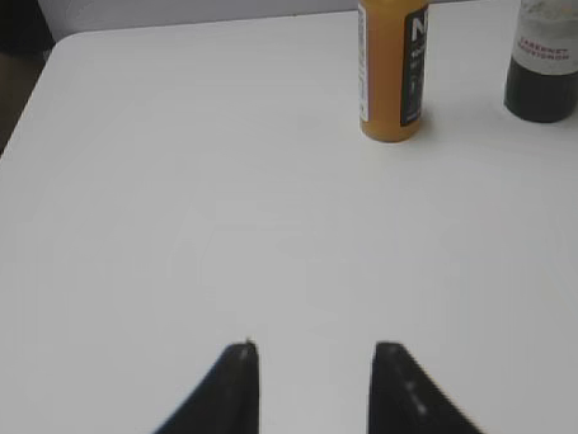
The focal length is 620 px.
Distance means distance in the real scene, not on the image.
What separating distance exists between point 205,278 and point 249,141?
5.61 inches

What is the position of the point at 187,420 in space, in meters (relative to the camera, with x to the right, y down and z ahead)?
(-0.014, 0.029, 0.088)

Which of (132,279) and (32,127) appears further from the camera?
(32,127)

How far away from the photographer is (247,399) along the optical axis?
99mm

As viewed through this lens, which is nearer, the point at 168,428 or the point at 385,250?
the point at 168,428

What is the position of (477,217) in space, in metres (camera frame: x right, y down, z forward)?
(0.133, 0.000, 0.439)

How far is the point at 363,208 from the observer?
0.453 meters

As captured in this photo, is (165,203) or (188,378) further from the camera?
(165,203)

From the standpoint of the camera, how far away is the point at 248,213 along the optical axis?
45.5 cm

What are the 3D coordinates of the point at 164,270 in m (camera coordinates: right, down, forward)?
(-0.084, 0.036, 0.422)

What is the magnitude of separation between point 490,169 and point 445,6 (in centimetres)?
24.3

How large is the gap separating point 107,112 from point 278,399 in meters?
0.314

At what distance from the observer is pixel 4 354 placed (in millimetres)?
384

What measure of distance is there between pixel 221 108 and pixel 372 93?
0.455 feet

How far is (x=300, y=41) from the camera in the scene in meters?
0.610

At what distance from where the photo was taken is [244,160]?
49.5 cm

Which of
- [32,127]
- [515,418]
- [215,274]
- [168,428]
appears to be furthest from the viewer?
[32,127]

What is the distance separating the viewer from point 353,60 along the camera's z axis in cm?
58.4

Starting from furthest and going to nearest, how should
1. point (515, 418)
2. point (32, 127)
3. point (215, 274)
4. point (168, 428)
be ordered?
1. point (32, 127)
2. point (215, 274)
3. point (515, 418)
4. point (168, 428)

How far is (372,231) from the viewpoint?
437 mm

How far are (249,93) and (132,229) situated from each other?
177 millimetres

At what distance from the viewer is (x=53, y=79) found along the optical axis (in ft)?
1.917

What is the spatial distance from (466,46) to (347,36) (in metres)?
0.114
